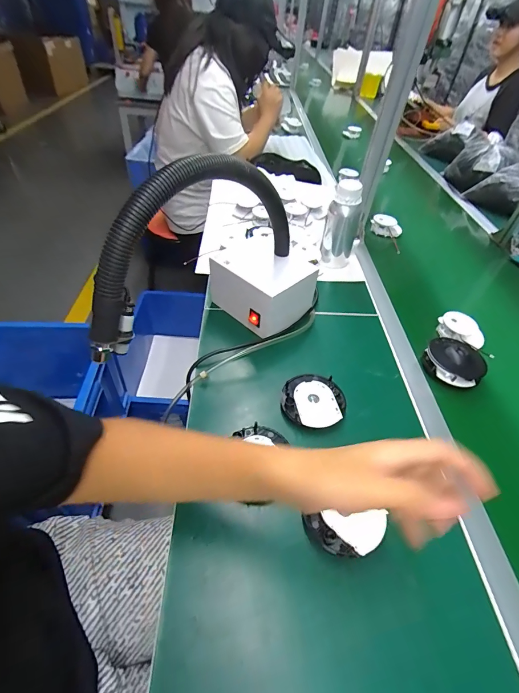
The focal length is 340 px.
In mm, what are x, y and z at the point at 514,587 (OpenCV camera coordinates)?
(268, 253, 352)

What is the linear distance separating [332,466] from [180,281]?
5.346 ft

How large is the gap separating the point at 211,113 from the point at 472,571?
4.153 ft

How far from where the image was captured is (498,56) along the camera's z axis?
1.571 m

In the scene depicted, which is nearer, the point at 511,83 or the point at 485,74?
the point at 511,83

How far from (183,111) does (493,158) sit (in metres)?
1.035

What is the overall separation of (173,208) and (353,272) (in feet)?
2.551

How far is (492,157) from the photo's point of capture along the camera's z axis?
3.726 ft

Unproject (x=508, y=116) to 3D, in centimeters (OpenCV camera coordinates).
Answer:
(121.5, -112.0, 163.8)

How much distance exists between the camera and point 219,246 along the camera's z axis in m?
0.777

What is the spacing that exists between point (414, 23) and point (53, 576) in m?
1.066

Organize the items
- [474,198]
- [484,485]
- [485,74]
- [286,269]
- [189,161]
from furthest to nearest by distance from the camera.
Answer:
[485,74] > [474,198] > [286,269] > [189,161] > [484,485]

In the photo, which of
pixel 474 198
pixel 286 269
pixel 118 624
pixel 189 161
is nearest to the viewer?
pixel 189 161

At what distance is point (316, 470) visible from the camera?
10.05 inches

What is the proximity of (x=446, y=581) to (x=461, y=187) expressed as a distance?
1292 mm

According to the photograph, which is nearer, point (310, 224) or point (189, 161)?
point (189, 161)

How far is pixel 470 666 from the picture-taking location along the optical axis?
33.6cm

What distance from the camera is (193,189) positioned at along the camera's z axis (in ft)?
3.846

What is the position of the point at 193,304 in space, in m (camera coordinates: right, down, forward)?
(-0.275, -0.175, 1.402)

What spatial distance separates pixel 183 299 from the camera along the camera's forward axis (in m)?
1.382

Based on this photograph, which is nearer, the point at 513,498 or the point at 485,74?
the point at 513,498

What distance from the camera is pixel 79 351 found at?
0.865 metres

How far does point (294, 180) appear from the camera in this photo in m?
1.027
